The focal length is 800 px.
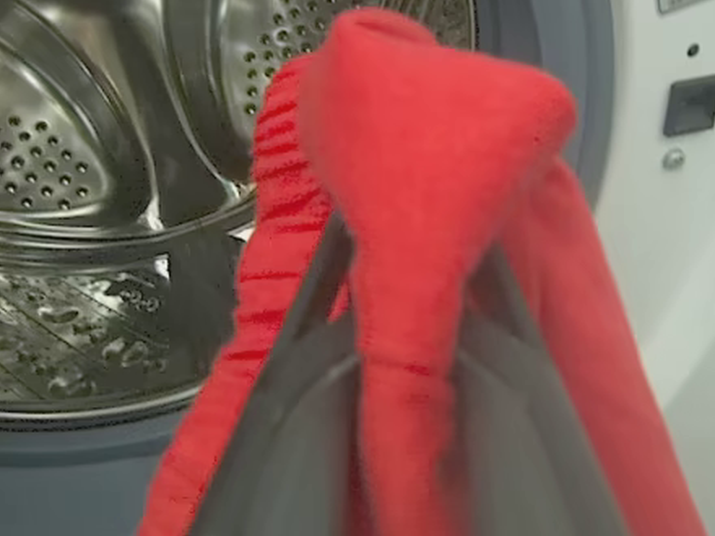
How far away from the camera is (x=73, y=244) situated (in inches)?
26.68

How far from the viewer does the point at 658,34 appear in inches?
10.63

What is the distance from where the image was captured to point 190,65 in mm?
629

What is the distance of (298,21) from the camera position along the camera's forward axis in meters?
0.638

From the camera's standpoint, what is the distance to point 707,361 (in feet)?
1.174

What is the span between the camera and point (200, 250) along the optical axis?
652 mm

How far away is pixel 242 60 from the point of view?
2.101 feet
